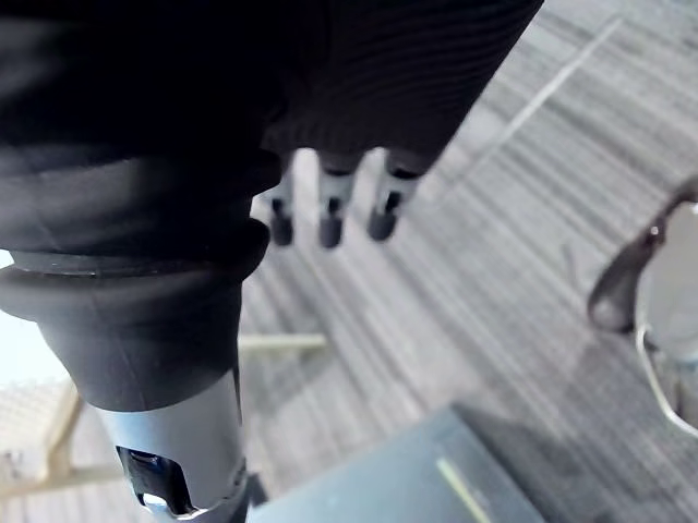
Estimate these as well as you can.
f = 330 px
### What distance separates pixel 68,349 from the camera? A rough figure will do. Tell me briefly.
Pixel 68,349 sits 64 millimeters from the camera.

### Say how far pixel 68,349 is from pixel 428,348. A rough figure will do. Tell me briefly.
A string stretched from pixel 68,349 to pixel 428,348 would measure 601 millimeters.

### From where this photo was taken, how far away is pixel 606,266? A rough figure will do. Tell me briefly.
From the lens, pixel 606,266 is about 434 millimeters away.

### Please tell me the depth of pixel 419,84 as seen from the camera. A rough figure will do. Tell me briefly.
The estimated depth of pixel 419,84 from the camera is 69 millimeters.

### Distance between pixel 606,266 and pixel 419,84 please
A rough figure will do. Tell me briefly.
The direct distance between pixel 606,266 and pixel 419,84 works out to 498 millimeters.

